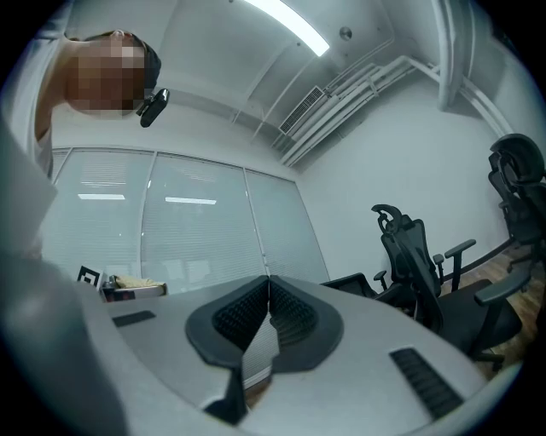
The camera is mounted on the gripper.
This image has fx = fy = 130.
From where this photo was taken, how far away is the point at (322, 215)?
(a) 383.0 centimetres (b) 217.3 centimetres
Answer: (b)
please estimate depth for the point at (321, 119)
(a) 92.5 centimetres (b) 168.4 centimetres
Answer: (b)
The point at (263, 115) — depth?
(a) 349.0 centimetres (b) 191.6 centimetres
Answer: (b)
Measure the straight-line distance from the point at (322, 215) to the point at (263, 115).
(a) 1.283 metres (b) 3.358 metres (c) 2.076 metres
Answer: (c)
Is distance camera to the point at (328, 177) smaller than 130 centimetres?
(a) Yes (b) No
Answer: (b)
